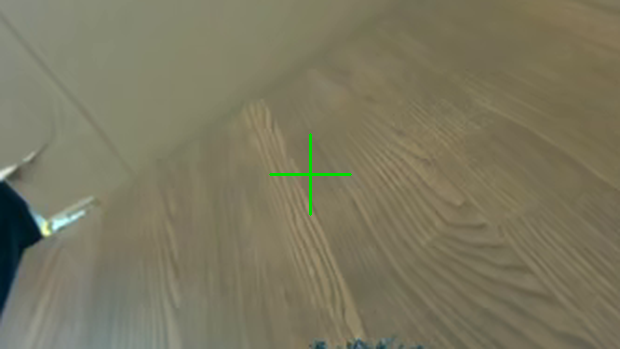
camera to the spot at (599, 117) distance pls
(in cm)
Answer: 49.8 centimetres
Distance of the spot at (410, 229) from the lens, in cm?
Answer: 52.0 centimetres
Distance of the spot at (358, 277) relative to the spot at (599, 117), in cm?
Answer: 24.9 centimetres
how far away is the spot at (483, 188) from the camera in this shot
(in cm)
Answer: 51.0 centimetres
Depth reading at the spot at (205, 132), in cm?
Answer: 96.0 centimetres
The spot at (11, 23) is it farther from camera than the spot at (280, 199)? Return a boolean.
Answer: true
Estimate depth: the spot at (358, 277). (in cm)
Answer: 51.1 centimetres
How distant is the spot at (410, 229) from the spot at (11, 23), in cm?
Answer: 65.1 centimetres
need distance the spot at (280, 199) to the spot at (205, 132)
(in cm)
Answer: 32.1 centimetres
